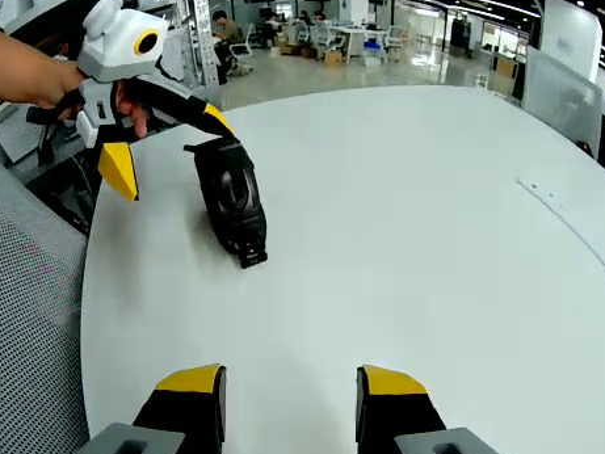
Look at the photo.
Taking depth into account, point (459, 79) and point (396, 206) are 408 cm apart.
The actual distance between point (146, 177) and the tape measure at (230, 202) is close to 22 cm.
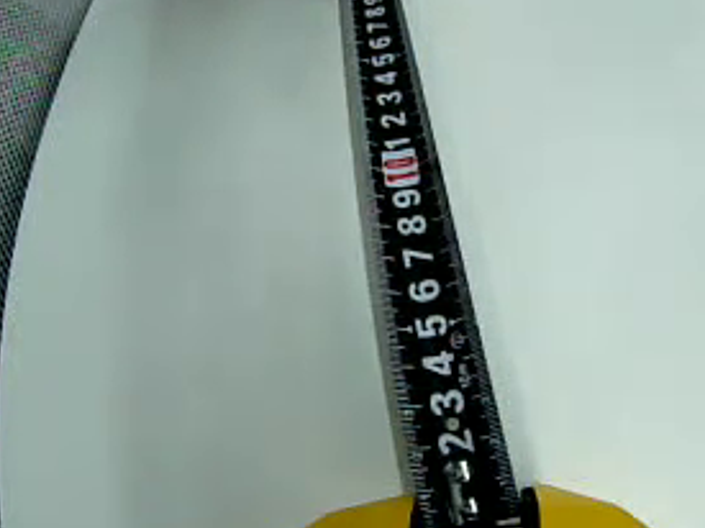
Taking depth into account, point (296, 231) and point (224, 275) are 3 cm apart.
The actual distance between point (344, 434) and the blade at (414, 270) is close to 5 cm.
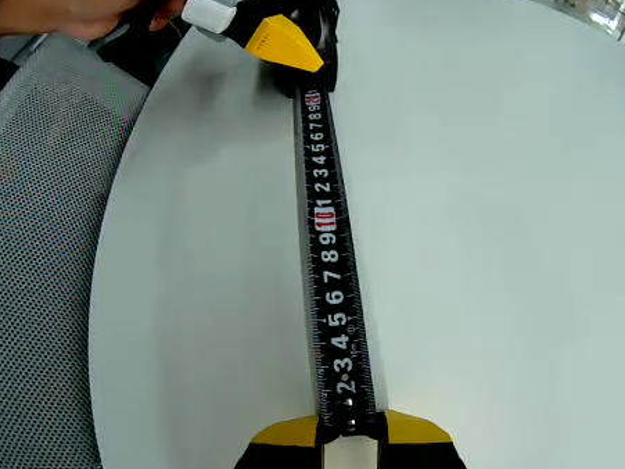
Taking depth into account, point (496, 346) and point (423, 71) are 20 cm apart.
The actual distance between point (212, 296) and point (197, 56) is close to 27 cm.
